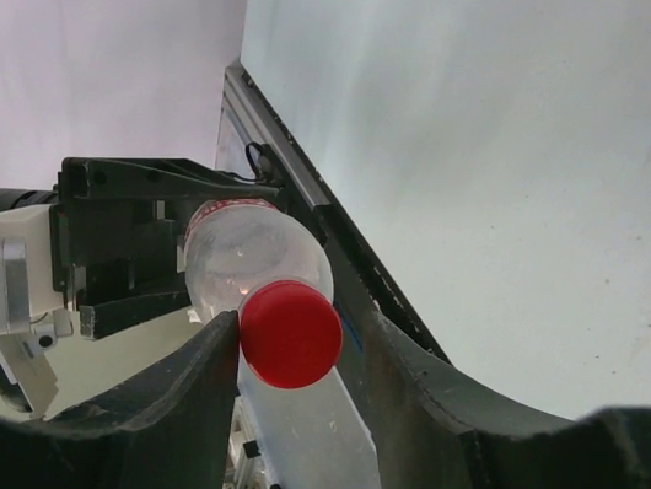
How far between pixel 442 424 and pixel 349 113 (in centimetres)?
42.9

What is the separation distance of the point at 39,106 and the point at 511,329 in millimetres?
719

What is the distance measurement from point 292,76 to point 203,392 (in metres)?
0.528

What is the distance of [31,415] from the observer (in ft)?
2.285

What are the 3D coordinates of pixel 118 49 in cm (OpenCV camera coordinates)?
(-30.3, -28.5, 69.3)

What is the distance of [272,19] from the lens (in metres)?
0.608

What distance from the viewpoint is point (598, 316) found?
258 mm

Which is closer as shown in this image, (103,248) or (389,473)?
(389,473)

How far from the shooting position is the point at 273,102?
0.630 meters

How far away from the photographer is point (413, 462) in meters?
0.072

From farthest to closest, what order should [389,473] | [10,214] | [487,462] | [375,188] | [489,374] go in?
1. [375,188]
2. [489,374]
3. [10,214]
4. [389,473]
5. [487,462]

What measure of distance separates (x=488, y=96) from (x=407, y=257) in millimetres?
145

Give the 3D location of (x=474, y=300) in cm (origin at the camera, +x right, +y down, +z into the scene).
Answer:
(10.4, 3.9, 33.9)

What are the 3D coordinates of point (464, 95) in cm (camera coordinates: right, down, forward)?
(9.4, -10.0, 33.0)

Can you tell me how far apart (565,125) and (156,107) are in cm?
66.8

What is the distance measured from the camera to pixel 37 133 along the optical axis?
0.723 m

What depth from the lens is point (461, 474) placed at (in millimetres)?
51

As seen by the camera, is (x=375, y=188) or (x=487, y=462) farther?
(x=375, y=188)

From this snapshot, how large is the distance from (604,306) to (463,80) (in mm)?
170

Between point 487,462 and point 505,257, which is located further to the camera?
point 505,257

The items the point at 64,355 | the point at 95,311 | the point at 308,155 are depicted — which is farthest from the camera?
the point at 64,355

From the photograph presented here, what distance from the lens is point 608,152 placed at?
0.809 feet

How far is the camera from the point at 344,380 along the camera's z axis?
51.2 cm
